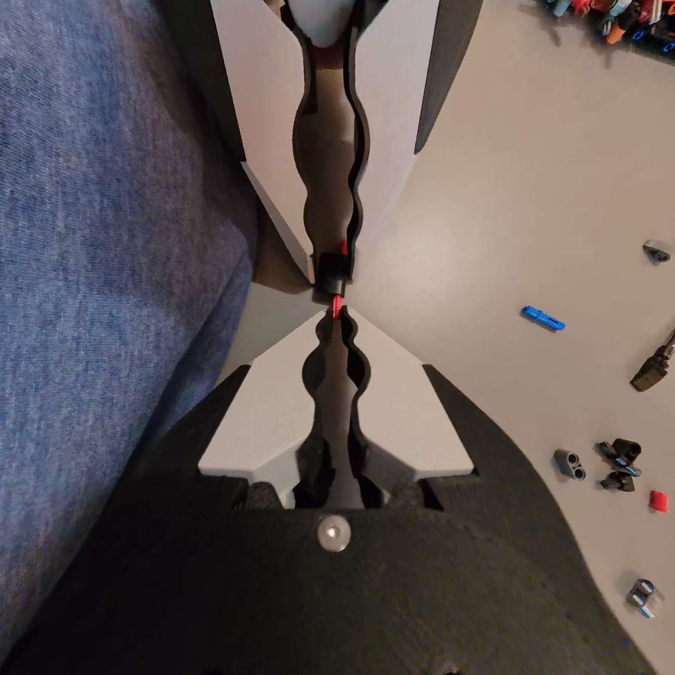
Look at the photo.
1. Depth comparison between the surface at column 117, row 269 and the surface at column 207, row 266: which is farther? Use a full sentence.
In terms of distance to the camera, between the surface at column 117, row 269 and the surface at column 207, row 266 the larger belongs to the surface at column 207, row 266.
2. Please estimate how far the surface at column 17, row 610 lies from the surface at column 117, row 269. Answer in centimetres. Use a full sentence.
The estimated distance from the surface at column 117, row 269 to the surface at column 17, row 610 is 9.3 cm.
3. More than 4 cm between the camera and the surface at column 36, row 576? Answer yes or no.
yes
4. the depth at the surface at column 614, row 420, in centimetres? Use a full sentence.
In camera coordinates, the surface at column 614, row 420 has a depth of 16.3 cm.
